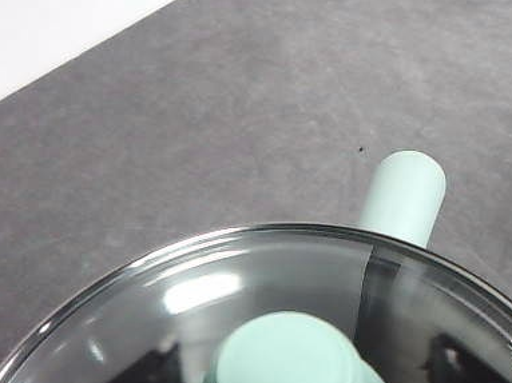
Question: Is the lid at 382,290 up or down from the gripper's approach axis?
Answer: down

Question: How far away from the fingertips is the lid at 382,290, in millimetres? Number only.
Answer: 77

